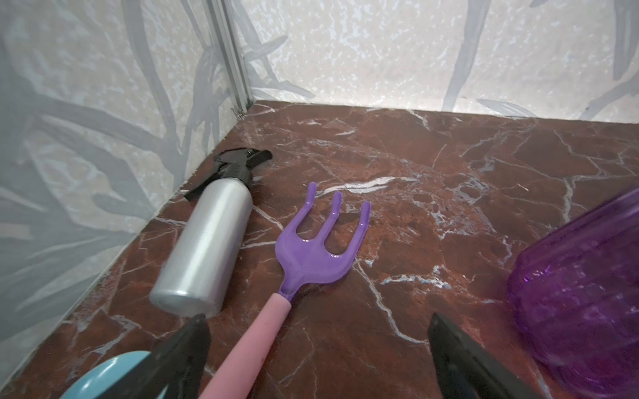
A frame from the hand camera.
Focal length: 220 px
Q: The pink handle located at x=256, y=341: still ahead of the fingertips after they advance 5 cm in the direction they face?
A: nope
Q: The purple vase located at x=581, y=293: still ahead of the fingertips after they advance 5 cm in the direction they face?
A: nope
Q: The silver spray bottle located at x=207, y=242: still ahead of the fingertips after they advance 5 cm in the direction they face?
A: yep
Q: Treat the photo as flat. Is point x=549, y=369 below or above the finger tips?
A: below
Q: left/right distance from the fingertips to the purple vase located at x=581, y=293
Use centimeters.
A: right by 13.8 cm
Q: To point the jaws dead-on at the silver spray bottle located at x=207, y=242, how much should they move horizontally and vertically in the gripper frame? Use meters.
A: left by 0.087 m and down by 0.020 m
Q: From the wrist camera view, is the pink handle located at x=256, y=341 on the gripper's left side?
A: yep
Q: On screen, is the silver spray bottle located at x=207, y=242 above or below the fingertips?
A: above
